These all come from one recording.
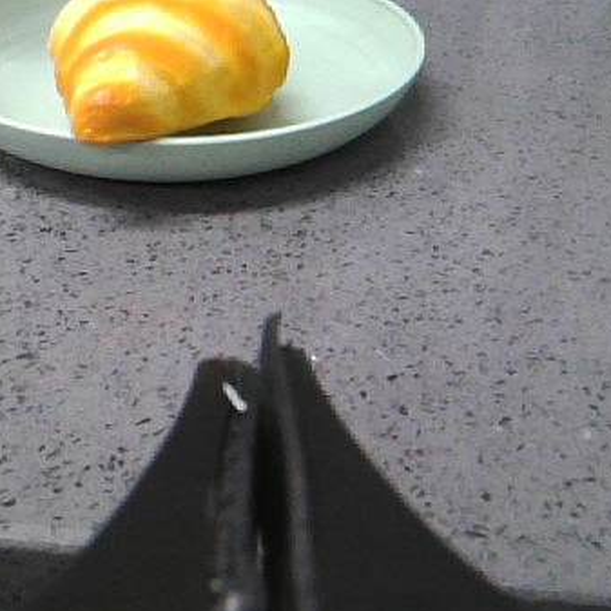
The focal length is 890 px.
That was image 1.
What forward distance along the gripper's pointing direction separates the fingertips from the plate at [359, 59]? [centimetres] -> 27
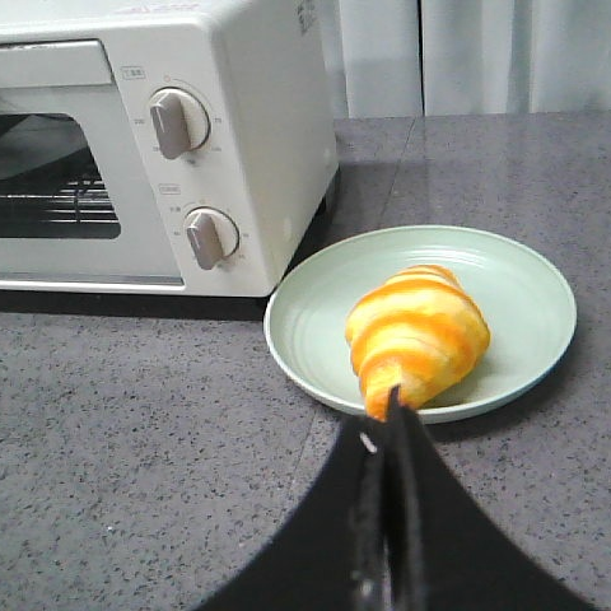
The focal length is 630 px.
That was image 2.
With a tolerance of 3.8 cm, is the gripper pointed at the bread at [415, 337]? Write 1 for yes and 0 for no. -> 0
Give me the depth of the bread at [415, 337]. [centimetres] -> 33
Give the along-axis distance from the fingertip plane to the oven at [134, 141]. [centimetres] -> 28
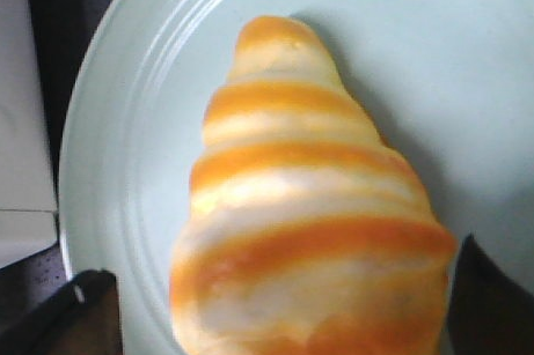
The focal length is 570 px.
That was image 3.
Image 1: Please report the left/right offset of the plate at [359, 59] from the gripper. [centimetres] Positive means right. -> 5
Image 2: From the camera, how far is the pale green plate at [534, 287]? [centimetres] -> 42
